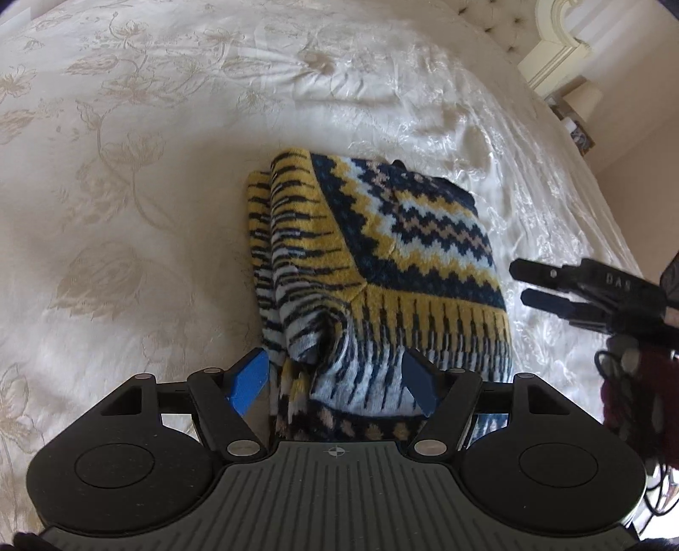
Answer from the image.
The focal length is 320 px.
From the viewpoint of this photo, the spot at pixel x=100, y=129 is 6.9 inches away.
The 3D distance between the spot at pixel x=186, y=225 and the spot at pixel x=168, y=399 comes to 5.4 inches.
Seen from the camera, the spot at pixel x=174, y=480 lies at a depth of 1.8 inches.
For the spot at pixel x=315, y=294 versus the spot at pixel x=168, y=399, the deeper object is the spot at pixel x=315, y=294.
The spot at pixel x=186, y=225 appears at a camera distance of 7.5 inches.
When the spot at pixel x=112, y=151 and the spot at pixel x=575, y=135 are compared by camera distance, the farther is the spot at pixel x=575, y=135.
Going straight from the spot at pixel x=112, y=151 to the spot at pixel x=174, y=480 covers 9.2 inches.
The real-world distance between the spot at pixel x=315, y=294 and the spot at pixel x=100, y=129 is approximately 8.6 inches.
